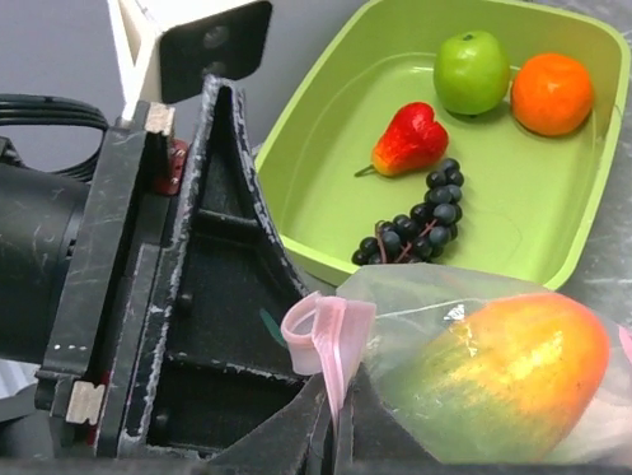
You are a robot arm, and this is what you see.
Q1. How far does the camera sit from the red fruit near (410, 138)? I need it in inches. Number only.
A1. 20.5

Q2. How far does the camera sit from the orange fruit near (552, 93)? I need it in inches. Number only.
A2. 20.9

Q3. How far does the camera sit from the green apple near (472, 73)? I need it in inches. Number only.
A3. 21.1

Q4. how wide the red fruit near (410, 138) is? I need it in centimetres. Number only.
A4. 5.9

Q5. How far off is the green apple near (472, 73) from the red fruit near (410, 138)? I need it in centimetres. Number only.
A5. 9.3

